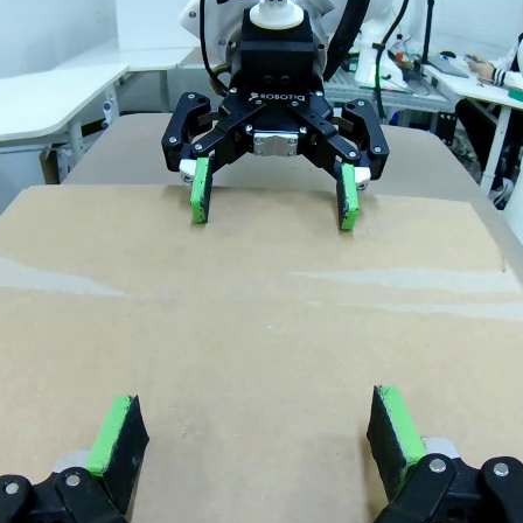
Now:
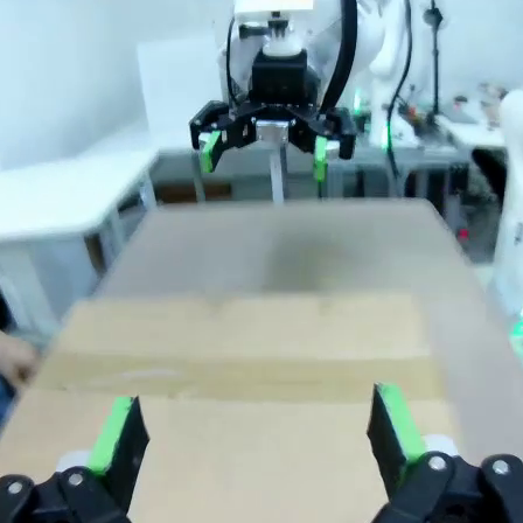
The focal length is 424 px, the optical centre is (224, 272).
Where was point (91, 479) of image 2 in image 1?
on the gripper
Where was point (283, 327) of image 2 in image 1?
[316, 230]
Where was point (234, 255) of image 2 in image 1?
hidden
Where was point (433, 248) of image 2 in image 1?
[448, 178]
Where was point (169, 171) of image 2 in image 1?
[136, 100]
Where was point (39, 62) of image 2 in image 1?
out of view
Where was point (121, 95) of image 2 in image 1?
[93, 19]
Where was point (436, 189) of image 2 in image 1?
hidden
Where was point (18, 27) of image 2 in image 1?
out of view
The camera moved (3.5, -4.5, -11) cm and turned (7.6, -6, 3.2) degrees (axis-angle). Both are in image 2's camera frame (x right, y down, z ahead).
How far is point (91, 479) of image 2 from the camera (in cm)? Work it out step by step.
In image 1: it moves with the camera, so can't triangulate
Estimated depth ≈ 9.4 cm
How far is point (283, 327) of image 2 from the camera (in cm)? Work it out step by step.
In image 1: (316, 230)
Lens distortion: small
Without the rotation = (316, 230) rotated by (-7.6, 6, -3.2) degrees = (362, 280)
Parallax in x = 362 - 283 = 79 px
Pixels from centre = 362 - 224 = 138 px
Depth = (focal length · move right - pixels from centre · move ahead) / parallax = (424 · 3.5 - 138 · (-11)) / 79 = (1484 - (-1518)) / 79 = 3002 / 79 = 38.0 cm
